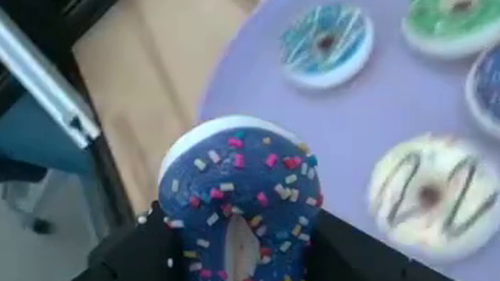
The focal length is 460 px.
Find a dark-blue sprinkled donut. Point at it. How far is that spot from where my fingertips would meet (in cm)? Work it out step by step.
Where the fingertips would meet: pixel (238, 219), depth ≈ 10.9 cm
Dark-blue sprinkled donut: pixel (238, 167), depth ≈ 8.7 cm
Forward = object depth - fingertip depth = 8.7 - 10.9 = -2.2 cm
Right of the fingertips ≈ -0.2 cm
Down from the fingertips ≈ -1.3 cm
Total distance = √(forward² + right² + down²) = √((-2.2)² + (-0.2)² + (-1.3)²) = 2.6 cm
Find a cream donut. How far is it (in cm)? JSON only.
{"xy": [438, 194], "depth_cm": 17.7}
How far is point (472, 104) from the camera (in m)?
0.19
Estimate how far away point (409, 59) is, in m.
0.22
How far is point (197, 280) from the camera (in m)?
0.09
